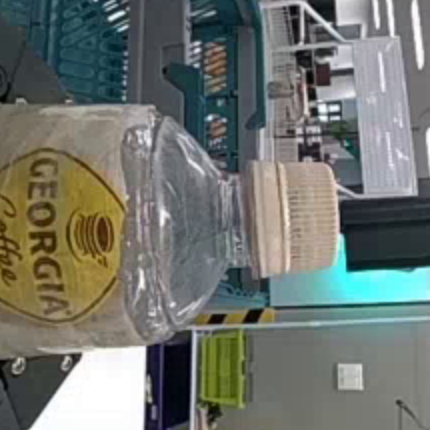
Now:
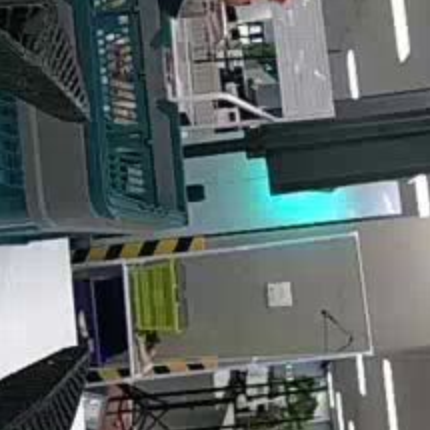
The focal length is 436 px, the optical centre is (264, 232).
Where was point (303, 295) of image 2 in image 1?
[375, 379]
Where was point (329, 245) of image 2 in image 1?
[406, 327]
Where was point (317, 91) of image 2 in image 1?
[399, 169]
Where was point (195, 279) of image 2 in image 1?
[262, 352]
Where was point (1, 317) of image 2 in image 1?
[76, 385]
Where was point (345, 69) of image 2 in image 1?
[423, 147]
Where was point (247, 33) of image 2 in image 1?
[325, 111]
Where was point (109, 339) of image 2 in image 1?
[171, 407]
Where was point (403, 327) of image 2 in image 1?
out of view
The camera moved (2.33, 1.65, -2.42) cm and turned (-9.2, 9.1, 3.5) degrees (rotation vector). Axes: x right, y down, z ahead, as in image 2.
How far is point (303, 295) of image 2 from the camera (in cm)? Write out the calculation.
In image 1: (375, 379)
Lens distortion: small
Corrected for the turn = (375, 379) rotated by (9.2, -9.1, -3.5) degrees = (307, 297)
Disparity in x = 307 - 303 = 4 px, too small to triangulate
Depth ~ 232.7 cm
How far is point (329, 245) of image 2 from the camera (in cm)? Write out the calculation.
In image 1: (406, 327)
Lens distortion: small
Corrected for the turn = (406, 327) rotated by (9.2, -9.1, -3.5) degrees = (334, 247)
Disparity in x = 334 - 329 = 5 px, too small to triangulate
Depth ~ 234.5 cm
